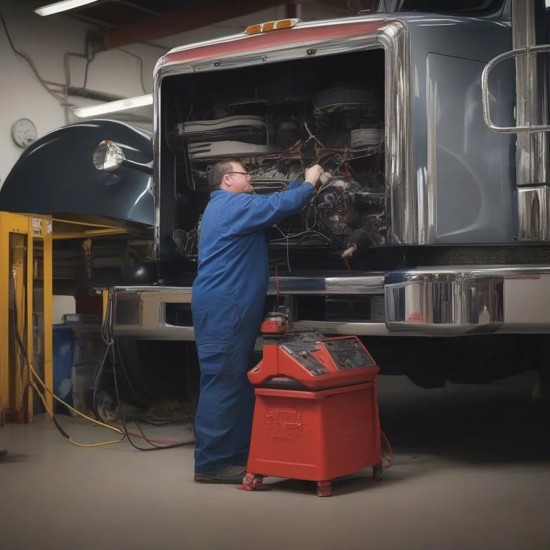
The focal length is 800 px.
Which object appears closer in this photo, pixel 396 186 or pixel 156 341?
pixel 396 186

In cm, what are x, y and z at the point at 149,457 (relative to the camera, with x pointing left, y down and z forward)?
(64, 93, 408)

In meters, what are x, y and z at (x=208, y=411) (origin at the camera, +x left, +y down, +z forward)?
(0.30, 0.62, 3.62)

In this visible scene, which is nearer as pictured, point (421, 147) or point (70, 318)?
point (421, 147)

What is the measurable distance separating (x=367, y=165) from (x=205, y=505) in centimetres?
193

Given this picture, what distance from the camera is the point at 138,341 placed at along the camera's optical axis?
4.68 meters

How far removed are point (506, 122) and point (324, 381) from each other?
1411 mm

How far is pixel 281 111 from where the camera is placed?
4.43m

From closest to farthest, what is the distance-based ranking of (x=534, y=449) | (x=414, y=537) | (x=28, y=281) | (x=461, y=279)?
(x=414, y=537) < (x=461, y=279) < (x=534, y=449) < (x=28, y=281)

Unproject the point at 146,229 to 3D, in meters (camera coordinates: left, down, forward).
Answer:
(0.85, -0.30, 5.30)

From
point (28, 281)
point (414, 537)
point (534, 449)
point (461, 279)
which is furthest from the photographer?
point (28, 281)

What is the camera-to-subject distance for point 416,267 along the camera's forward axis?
3.61 m

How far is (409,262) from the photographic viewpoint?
3750mm

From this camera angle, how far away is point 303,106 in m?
4.33

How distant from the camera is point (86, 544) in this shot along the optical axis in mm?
2580

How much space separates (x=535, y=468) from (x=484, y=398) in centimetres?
246

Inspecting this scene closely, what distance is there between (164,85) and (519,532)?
2913 mm

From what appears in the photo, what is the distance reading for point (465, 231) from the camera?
3535 mm

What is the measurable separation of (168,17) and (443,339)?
8.27m

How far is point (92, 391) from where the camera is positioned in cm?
568

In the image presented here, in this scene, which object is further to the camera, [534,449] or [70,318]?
[70,318]

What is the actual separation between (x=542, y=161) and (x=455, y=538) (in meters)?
1.66

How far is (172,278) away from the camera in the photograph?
15.2 ft
